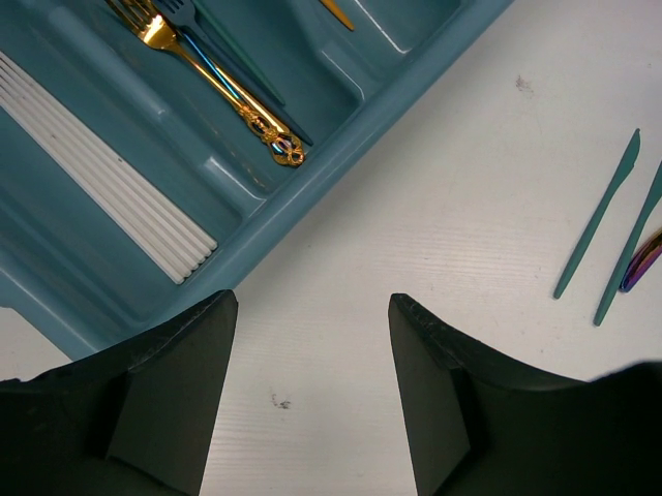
**Question:** In the image, should the gold handle at (286, 147) move up or down to reach the tray at (74, 274)?
A) down B) up
**Answer:** A)

**Question:** To get to the gold handle at (286, 147) in this view, which way must the gold utensil at (139, 14) slide, left or right?
A) right B) left
**Answer:** A)

**Question:** To get to the gold handle at (286, 147), what vertical direction in the photo does the gold utensil at (139, 14) need to move in?
A) up B) down
**Answer:** B)

**Question:** Hey, if I nudge the gripper 10 cm forward, are the fingertips going to end up past the gold handle at (286, 147)?
A) Yes B) No
**Answer:** B)

**Question:** As seen in the frame, on which horizontal side of the fingertips is the tray at (74, 274)?
A) right B) left
**Answer:** B)

